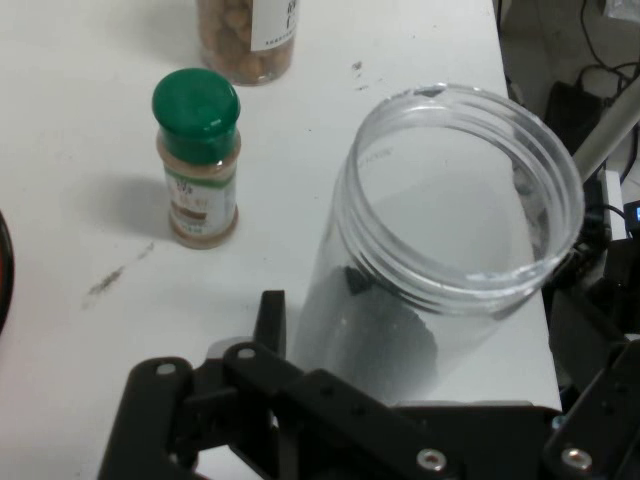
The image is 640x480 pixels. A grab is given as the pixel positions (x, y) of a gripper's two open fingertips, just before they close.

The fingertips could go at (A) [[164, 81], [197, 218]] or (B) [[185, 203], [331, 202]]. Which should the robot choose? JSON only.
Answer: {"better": "A", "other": "misses"}

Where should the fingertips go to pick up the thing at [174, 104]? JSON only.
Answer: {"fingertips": [[133, 145], [264, 141]]}

